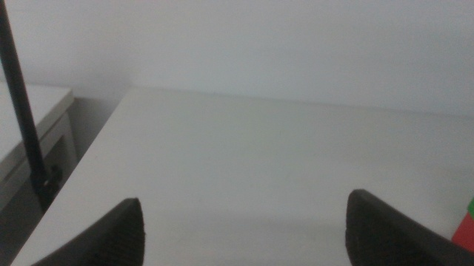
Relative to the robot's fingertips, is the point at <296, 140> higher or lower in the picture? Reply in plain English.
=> The point at <296, 140> is higher in the picture.
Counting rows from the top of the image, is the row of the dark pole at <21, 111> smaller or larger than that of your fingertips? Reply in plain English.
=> The row number is smaller for the dark pole at <21, 111>.
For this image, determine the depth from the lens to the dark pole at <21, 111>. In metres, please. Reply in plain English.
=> 0.417 metres.
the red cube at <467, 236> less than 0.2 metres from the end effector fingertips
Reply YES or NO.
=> NO
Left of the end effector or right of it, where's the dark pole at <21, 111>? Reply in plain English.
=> Going by the photo, left.
